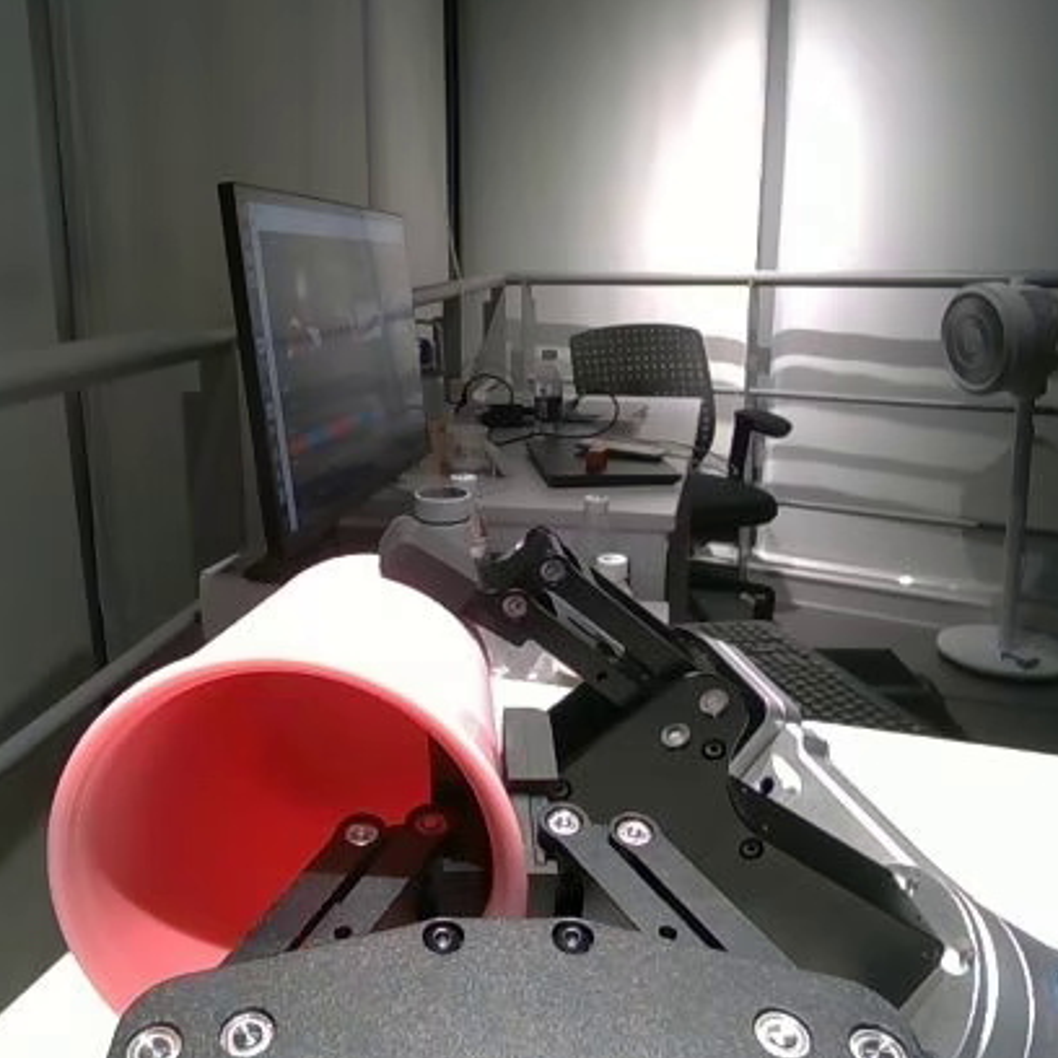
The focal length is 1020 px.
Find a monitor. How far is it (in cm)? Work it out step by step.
Location: (320, 270)
Opposite edges: (309, 198), (349, 506)
Span in pixels = sqrt((349 - 309)^2 + (506 - 198)^2) = 311 px
Physical span: about 36.6 cm
Distance from the camera = focal length * physical span / span in pixels = 1020 * 36.6 / 311 = 120.0 cm
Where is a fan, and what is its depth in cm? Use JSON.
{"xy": [1004, 335], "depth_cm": 239.9}
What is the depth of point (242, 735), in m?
0.151
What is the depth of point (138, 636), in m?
1.452
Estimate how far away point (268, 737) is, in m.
0.154
